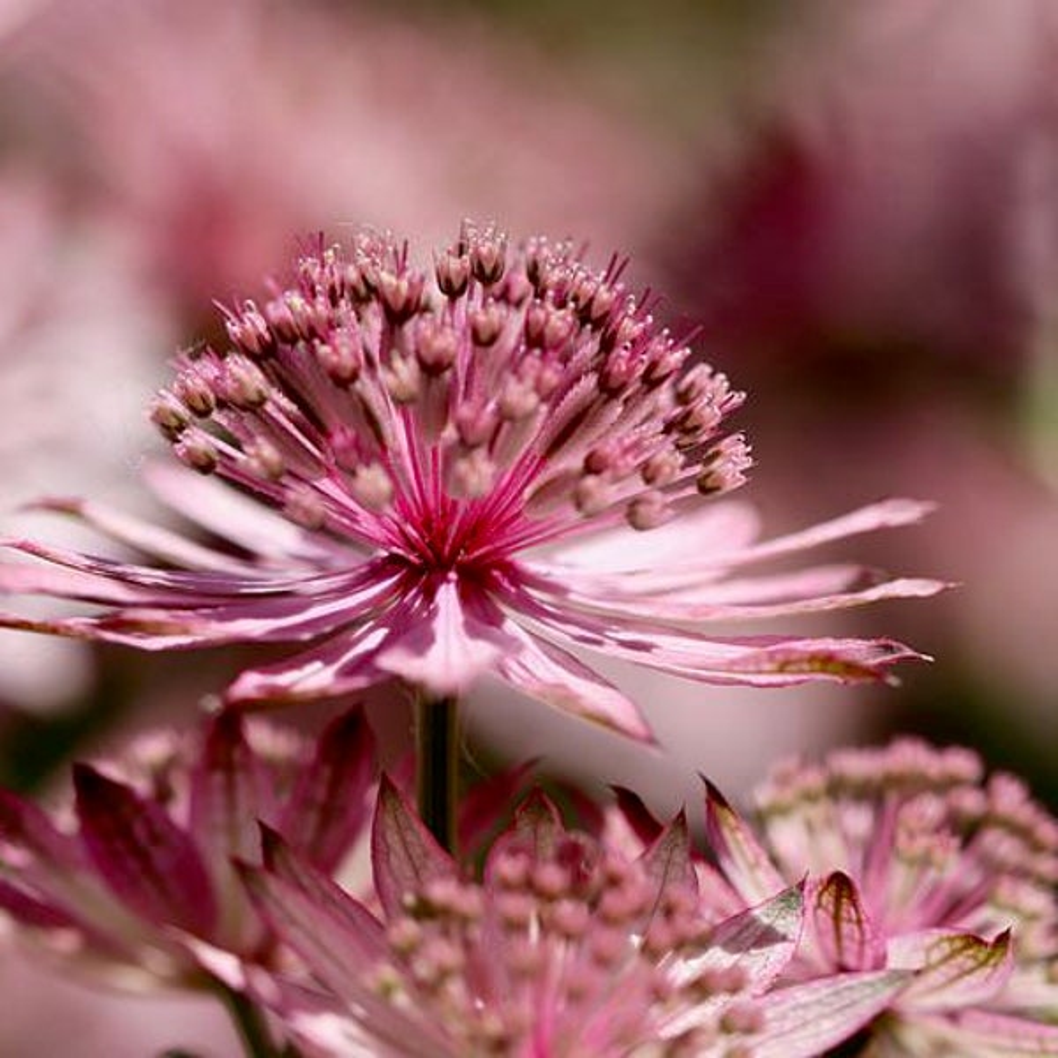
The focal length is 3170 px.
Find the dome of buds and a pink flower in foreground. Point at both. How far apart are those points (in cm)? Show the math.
Dome of buds: at (454, 401), depth ≈ 11.0 cm
Pink flower in foreground: at (540, 956), depth ≈ 9.5 cm
Difference across the image ≈ 1.8 cm
Depth difference = 11.0 − 9.5 = 1.5 cm
Distance = √(difference across the image² + depth difference²) = √(1.8² + 1.5²) = 2.3 cm
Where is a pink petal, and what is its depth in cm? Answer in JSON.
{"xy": [143, 535], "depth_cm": 11.7}
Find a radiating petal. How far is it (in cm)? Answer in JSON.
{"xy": [143, 854], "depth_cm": 10.5}
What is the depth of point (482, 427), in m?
0.11
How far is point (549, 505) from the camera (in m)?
0.11
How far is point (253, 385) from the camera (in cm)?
11.0
